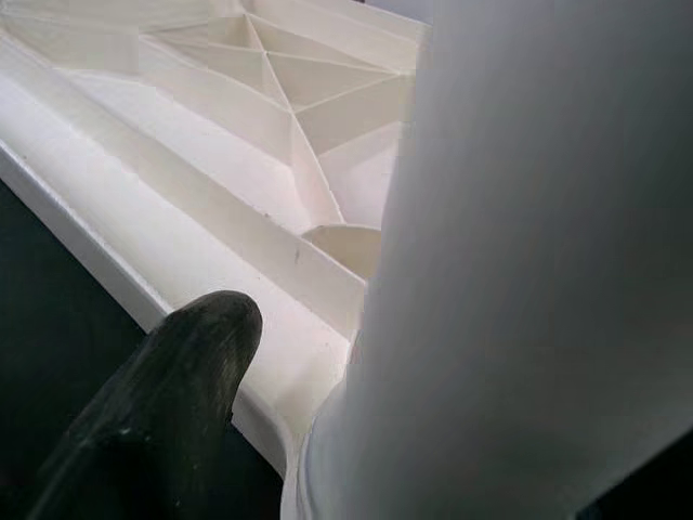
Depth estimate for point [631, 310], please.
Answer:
~51 millimetres.
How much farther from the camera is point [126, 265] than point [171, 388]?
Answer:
~76 millimetres.
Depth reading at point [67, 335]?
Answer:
~138 millimetres.
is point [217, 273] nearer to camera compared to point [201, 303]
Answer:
No.
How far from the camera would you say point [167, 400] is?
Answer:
~61 millimetres.
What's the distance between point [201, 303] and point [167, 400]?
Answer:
~24 millimetres.
